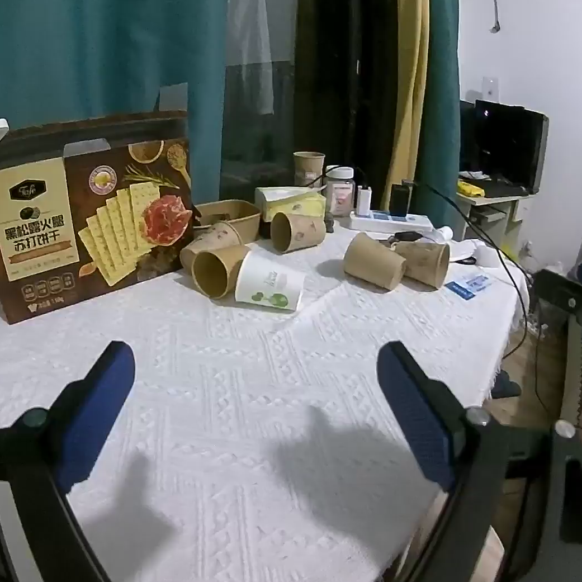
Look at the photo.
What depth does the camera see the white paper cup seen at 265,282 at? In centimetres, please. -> Approximately 43.7 cm.
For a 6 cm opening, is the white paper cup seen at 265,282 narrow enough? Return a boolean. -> false
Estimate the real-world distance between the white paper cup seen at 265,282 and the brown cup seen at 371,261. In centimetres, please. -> Roughly 17.1 cm.
